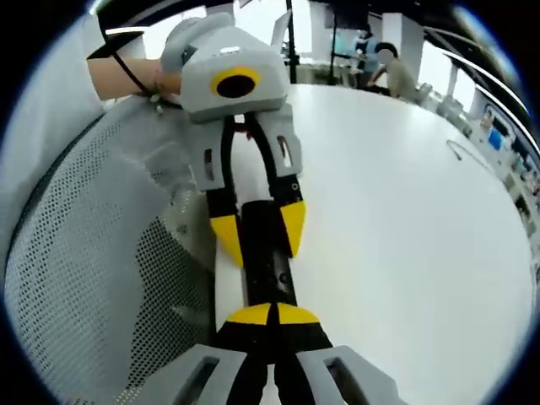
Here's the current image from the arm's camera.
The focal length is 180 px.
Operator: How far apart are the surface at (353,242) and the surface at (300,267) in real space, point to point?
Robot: About 61 millimetres
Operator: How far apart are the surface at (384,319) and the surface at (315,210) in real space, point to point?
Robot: About 134 millimetres
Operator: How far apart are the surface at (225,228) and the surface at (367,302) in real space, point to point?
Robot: About 141 millimetres
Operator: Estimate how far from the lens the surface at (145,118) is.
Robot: About 148 millimetres
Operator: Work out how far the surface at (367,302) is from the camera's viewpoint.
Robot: About 130 millimetres
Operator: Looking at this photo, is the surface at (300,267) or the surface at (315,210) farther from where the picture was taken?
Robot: The surface at (315,210)
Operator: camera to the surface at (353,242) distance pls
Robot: About 166 millimetres
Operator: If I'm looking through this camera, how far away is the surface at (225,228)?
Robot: About 142 millimetres
